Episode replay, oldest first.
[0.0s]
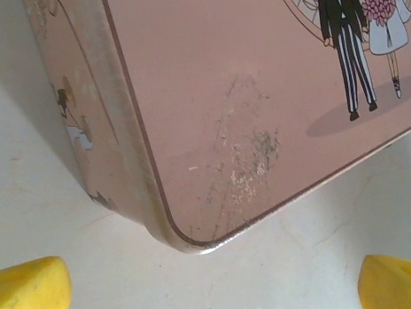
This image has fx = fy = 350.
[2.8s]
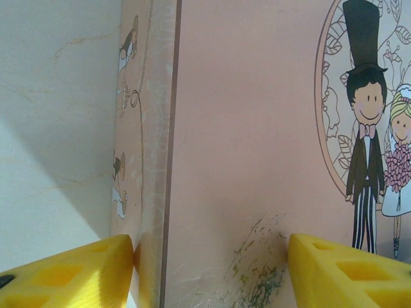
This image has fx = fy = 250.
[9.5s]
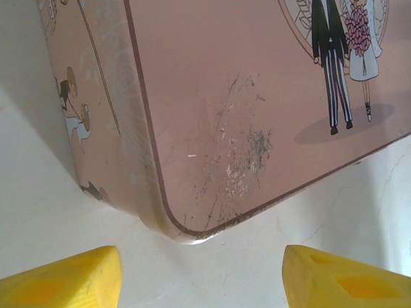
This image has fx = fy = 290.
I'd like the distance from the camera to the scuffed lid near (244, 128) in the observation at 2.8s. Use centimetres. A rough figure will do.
~8 centimetres.
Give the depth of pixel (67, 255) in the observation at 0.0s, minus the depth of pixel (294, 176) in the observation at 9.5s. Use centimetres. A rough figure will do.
5 centimetres.
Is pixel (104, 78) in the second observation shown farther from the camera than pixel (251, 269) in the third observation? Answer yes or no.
No.
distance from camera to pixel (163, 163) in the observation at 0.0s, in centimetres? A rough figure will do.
~10 centimetres.
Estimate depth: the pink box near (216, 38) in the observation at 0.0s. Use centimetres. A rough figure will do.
~11 centimetres.
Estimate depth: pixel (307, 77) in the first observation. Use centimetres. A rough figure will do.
~13 centimetres.
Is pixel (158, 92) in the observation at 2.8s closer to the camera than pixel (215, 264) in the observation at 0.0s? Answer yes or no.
Yes.
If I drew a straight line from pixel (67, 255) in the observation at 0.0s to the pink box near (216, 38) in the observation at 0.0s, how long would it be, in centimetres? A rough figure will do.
~12 centimetres.
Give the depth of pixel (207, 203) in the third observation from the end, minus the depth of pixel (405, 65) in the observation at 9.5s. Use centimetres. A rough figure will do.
-9 centimetres.
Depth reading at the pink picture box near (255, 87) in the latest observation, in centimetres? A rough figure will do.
~10 centimetres.
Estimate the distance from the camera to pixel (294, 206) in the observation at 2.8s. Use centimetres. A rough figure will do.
~10 centimetres.
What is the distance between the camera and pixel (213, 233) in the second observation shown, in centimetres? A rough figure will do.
~8 centimetres.
